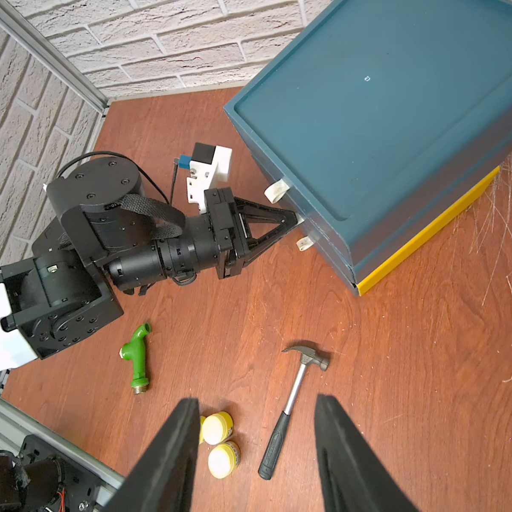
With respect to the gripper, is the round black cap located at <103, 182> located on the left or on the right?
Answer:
left
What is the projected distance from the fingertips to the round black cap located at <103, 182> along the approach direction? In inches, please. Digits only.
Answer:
6.6
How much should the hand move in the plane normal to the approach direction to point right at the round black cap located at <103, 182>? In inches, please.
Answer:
5.0 to the left and 1.2 up
